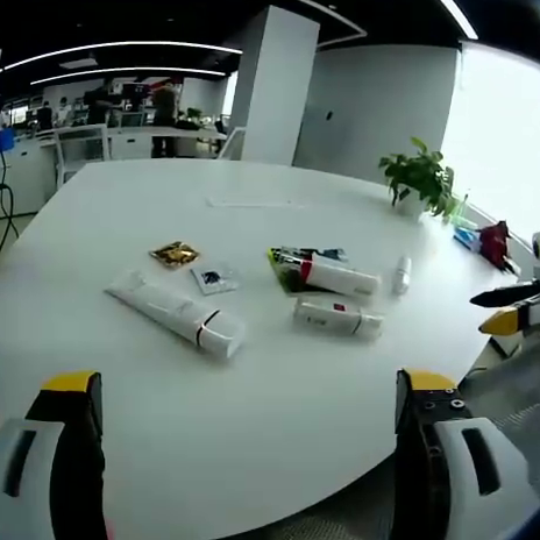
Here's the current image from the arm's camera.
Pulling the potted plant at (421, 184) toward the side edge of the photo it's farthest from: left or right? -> left
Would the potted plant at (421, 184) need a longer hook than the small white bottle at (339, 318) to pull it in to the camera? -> yes
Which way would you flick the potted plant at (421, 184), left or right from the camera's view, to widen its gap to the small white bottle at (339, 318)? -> right
